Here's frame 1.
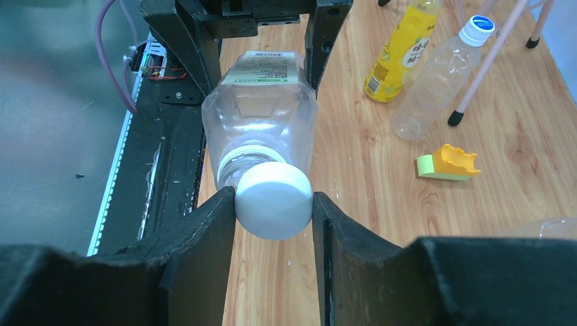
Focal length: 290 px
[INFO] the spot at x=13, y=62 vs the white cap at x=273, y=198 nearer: the white cap at x=273, y=198
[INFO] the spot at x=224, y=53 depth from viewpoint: 0.556 m
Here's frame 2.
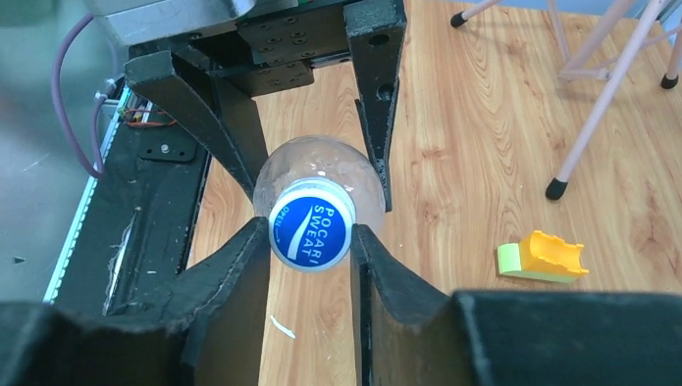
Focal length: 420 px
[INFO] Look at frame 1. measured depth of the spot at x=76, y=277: 0.044 m
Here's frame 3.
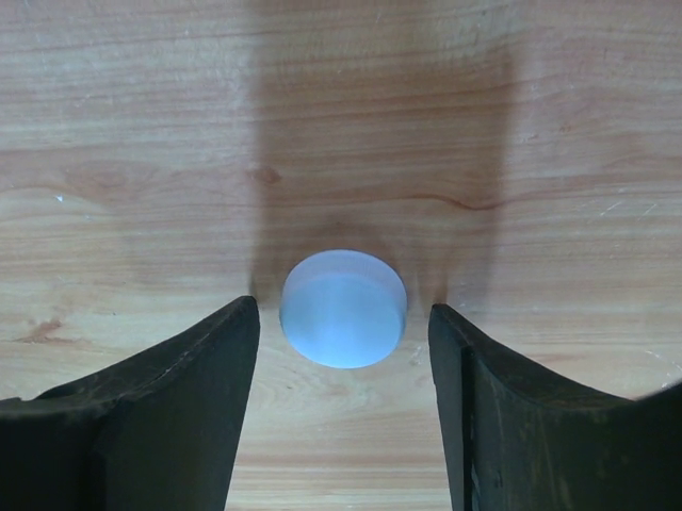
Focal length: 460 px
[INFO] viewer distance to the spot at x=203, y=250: 0.144 m
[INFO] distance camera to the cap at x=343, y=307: 0.135 m
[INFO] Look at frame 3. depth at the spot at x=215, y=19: 0.107 m
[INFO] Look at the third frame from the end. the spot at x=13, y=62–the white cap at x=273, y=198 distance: 0.627 m
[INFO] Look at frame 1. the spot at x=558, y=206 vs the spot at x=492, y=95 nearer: the spot at x=558, y=206
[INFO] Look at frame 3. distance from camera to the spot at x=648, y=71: 0.103 m
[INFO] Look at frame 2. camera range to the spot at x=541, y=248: 0.444 m
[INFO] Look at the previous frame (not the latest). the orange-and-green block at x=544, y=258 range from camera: 0.431 m
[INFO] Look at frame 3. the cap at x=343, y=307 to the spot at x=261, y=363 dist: 0.053 m
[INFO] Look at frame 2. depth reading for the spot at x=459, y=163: 0.554 m
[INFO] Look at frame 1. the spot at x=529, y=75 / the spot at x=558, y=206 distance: 0.284 m
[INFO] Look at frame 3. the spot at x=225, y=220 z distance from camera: 0.137 m
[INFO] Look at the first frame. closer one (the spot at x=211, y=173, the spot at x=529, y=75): the spot at x=211, y=173
